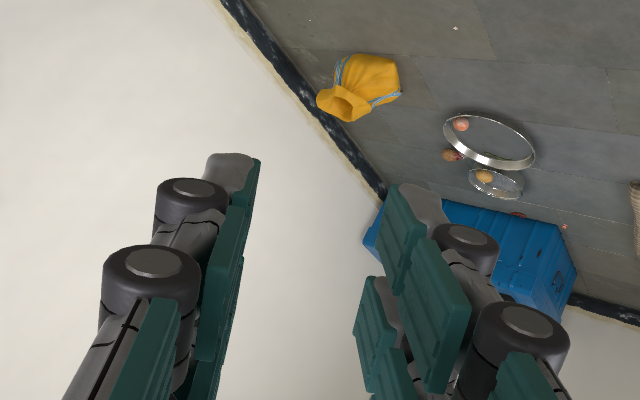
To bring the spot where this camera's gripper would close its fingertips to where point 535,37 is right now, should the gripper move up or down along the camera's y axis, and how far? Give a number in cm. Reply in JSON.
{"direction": "up", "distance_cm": 45.7}

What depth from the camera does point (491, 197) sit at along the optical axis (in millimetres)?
2641

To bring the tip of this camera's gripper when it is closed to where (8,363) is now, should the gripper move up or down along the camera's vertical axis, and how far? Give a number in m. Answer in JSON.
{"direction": "down", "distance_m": 0.463}

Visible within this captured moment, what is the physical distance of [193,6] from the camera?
2.018 m

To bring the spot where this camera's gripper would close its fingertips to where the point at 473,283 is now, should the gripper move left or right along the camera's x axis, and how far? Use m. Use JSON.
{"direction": "right", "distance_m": 0.031}

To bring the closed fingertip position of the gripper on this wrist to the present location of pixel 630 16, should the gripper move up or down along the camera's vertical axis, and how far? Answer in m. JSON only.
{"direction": "up", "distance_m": 0.448}

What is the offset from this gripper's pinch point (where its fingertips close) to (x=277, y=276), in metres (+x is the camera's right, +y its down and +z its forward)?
(-0.183, 0.312, 2.478)

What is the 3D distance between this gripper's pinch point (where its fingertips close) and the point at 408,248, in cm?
2.7

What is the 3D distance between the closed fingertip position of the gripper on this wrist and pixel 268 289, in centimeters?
248.7

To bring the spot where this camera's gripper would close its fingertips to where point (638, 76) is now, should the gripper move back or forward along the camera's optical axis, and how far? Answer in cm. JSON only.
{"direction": "forward", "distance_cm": 141.4}

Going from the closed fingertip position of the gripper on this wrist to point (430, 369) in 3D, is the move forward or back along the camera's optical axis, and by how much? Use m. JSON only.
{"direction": "back", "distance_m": 0.039}

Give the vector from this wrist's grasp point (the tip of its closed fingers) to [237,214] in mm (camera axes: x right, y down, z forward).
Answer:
(-14, -18, -27)

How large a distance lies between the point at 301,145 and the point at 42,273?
1163 mm

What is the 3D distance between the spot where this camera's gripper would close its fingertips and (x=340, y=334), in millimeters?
3021

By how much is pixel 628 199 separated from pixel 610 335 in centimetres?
117.3

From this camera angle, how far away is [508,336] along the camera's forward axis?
9.5cm

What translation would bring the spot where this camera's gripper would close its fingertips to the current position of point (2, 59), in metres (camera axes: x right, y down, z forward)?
(-0.841, -0.394, 1.454)

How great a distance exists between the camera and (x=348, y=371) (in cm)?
322.2

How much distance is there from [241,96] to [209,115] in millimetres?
164

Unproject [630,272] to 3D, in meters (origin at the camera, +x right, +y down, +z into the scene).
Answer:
(1.362, 0.318, 2.644)
